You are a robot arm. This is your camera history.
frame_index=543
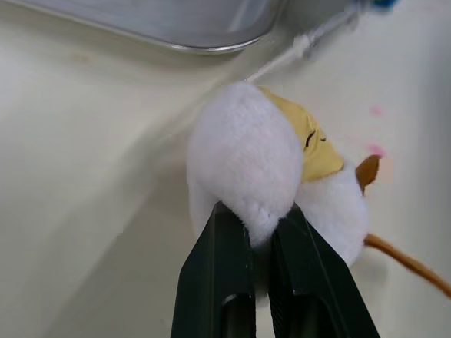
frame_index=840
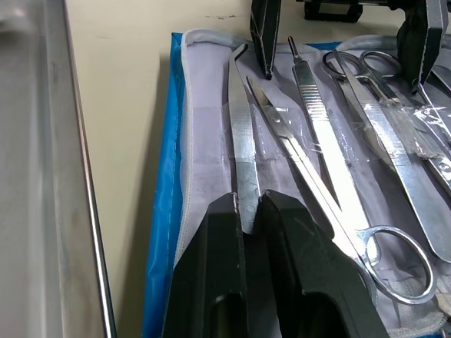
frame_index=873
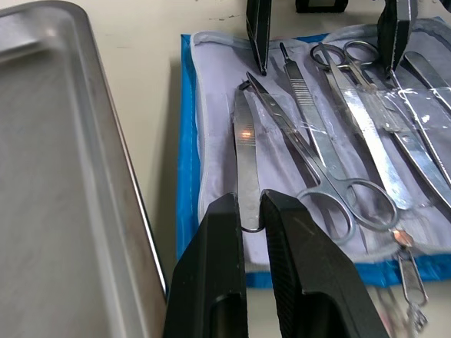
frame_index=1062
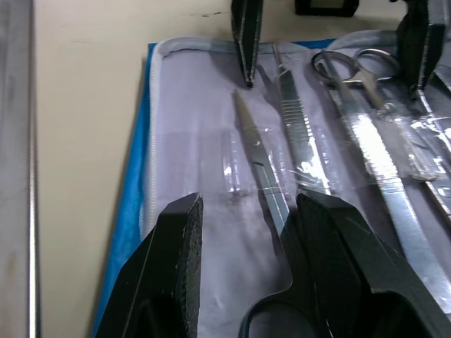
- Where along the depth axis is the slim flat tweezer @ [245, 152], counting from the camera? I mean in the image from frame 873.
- 0.134 m.
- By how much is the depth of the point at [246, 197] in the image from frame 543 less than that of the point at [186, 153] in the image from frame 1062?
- 0.054 m.
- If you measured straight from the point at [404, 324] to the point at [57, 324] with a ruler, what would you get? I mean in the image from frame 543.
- 0.126 m.
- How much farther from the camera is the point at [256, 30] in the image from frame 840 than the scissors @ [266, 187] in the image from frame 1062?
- 0.055 m.
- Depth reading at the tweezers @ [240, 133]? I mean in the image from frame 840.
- 0.127 m.
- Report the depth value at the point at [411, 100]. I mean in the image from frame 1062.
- 0.137 m.
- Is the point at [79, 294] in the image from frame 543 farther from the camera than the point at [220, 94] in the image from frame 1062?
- No.
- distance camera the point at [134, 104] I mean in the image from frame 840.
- 0.165 m.
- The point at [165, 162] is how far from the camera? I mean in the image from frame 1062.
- 0.123 m.
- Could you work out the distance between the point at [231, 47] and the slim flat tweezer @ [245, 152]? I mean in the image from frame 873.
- 0.108 m.
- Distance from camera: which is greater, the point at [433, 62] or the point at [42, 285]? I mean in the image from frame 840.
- The point at [433, 62].
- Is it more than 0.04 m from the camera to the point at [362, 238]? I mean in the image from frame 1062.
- Yes.
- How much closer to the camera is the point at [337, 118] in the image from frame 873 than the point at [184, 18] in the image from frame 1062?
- 0.030 m.
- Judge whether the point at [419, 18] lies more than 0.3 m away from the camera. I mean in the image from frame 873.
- No.
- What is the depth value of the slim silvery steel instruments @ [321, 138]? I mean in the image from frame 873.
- 0.155 m.
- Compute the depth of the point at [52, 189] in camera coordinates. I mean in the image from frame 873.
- 0.161 m.
